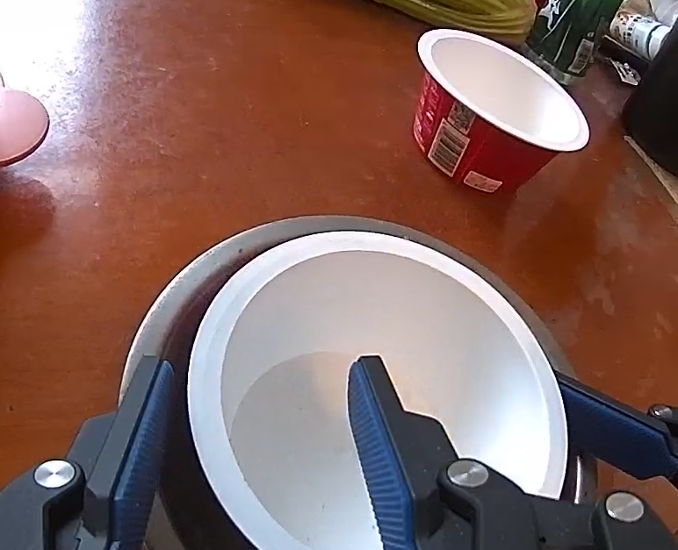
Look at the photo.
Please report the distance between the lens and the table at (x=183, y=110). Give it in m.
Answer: about 0.258 meters
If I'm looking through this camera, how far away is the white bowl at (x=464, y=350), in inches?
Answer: about 6.7 inches
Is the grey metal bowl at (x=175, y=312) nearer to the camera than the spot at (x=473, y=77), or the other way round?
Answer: the grey metal bowl at (x=175, y=312)
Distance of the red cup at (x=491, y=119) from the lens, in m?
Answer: about 0.243 meters
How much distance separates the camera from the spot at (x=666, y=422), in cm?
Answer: about 13.8 centimeters
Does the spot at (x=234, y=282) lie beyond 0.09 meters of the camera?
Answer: yes
